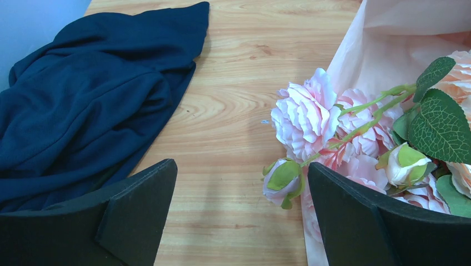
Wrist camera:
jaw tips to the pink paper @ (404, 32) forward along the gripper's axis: 14.7 centimetres
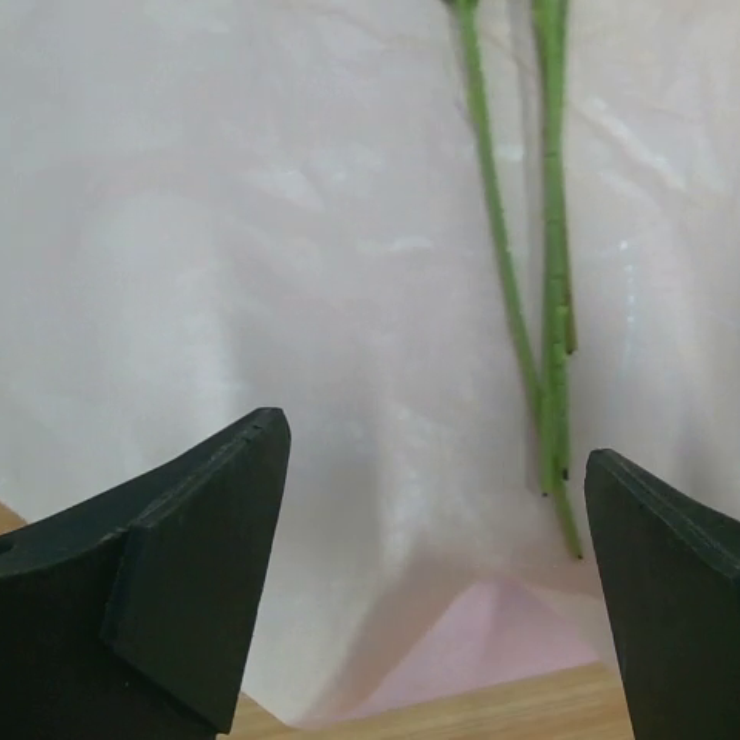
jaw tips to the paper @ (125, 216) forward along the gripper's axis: 12.0 centimetres
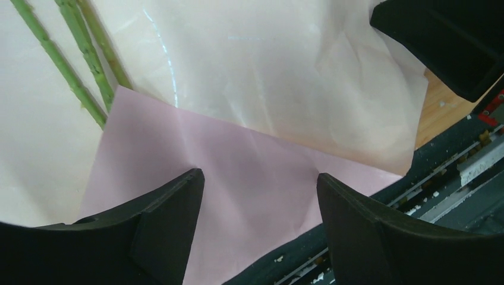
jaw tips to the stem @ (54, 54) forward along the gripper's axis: 3.7 centimetres
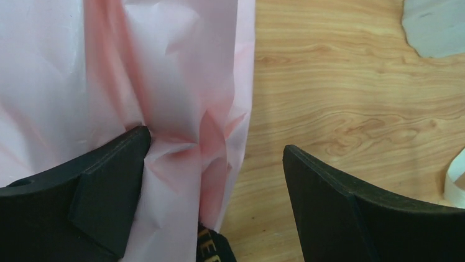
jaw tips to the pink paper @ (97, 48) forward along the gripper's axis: 3.2 centimetres
